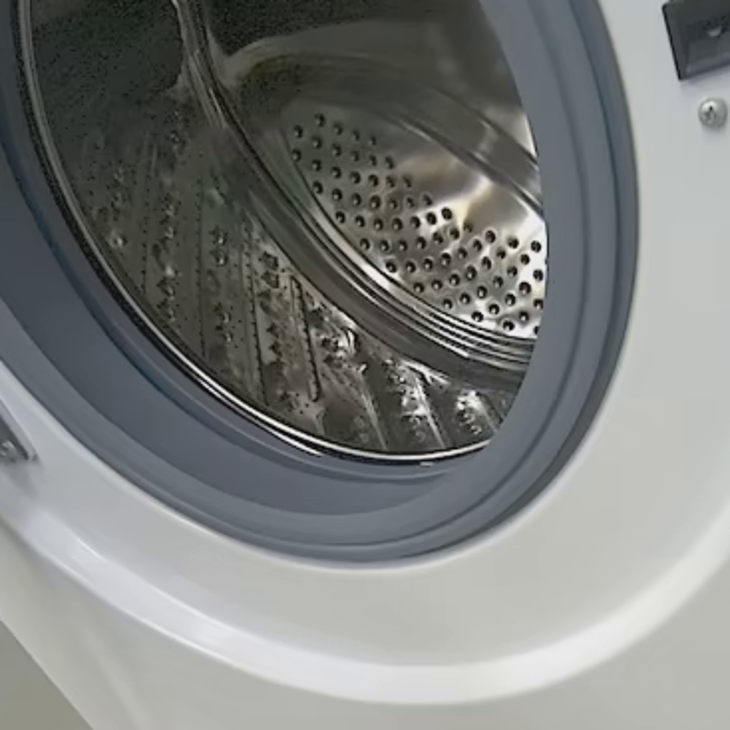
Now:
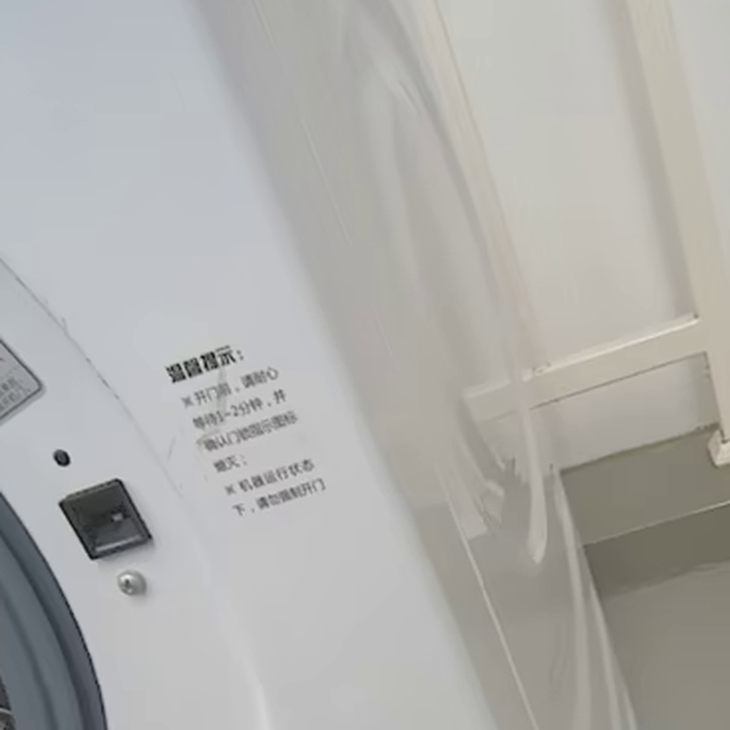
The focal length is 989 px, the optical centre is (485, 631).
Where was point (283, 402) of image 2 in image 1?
out of view
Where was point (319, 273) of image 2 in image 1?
out of view
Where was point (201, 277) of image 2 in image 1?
out of view
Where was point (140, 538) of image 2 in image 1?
out of view
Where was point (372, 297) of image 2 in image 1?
out of view
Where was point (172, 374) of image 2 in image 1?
out of view
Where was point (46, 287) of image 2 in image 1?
out of view
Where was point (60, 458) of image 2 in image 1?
out of view
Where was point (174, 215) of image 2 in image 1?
out of view
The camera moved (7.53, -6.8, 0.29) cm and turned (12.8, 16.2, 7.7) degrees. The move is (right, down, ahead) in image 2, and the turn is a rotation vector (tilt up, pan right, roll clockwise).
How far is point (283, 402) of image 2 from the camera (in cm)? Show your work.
Same point in image 1: out of view, so can't triangulate
Estimated depth ≈ 26.8 cm
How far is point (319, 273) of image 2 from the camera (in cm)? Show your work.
Same point in image 1: out of view, so can't triangulate
Estimated depth ≈ 26.0 cm
